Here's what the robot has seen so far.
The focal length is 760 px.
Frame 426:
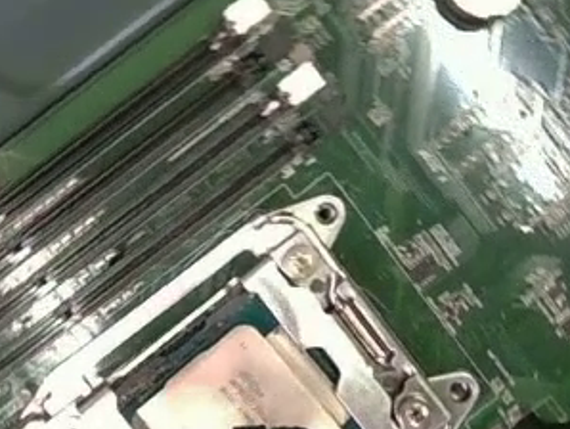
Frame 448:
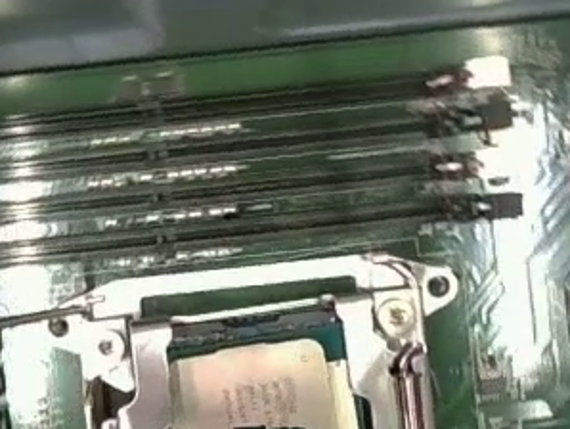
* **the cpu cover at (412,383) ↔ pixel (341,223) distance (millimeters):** 42
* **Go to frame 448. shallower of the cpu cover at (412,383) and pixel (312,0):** pixel (312,0)
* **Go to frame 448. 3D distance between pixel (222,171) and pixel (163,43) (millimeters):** 34
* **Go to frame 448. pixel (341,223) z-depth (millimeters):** 188
